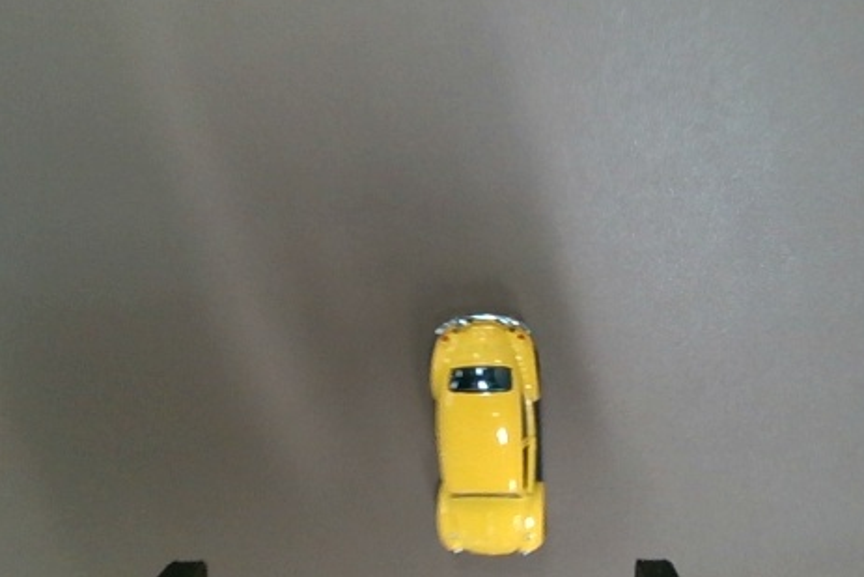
Prompt: longest dimension the yellow beetle car
Response: 0.104 metres

Prompt: Before I pick it up, is the yellow beetle car wider than 0.022 metres?
Response: yes

Prompt: Estimate the distance between the camera and the yellow beetle car.
Response: 0.293 metres

